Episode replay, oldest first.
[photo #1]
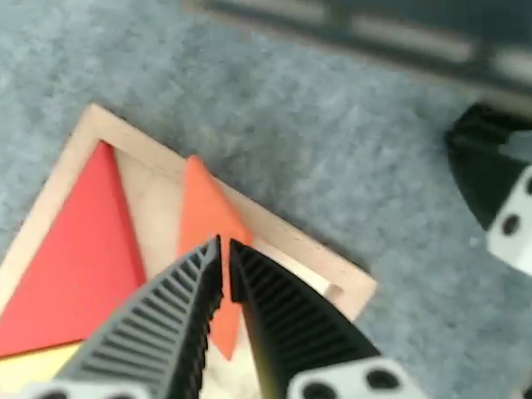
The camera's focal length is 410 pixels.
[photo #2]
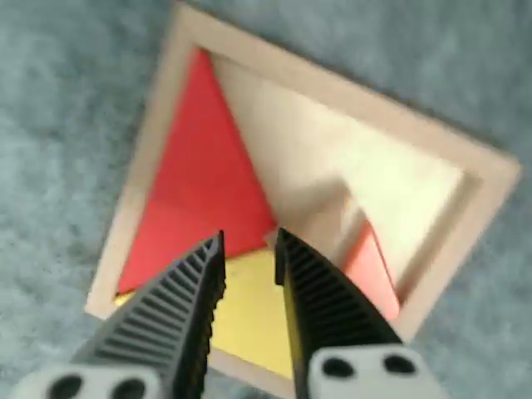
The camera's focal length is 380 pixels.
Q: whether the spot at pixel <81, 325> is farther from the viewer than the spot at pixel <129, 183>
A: yes
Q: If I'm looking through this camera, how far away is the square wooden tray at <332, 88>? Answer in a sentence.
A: From the lens, the square wooden tray at <332, 88> is about 0.118m away.
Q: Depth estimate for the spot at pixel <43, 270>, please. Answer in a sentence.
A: Along the camera's viewing axis, the spot at pixel <43, 270> is 0.155m out.
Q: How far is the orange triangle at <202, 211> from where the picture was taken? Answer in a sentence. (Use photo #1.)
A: From where the picture was taken, the orange triangle at <202, 211> is about 0.134m away.
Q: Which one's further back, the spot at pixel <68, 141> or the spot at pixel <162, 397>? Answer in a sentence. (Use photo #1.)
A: Out of the spot at pixel <68, 141> and the spot at pixel <162, 397>, the one further from the camera is the spot at pixel <68, 141>.
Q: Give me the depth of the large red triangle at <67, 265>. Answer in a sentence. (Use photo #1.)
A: The z-distance from the camera to the large red triangle at <67, 265> is 0.146m.
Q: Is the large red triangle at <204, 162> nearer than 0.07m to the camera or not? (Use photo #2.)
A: no
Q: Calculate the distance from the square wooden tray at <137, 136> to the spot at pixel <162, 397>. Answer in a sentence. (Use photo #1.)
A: distance from the square wooden tray at <137, 136> to the spot at pixel <162, 397> is roughly 0.093m
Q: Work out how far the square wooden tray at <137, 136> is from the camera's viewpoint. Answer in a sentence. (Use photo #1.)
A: The range from the camera to the square wooden tray at <137, 136> is 0.142m.
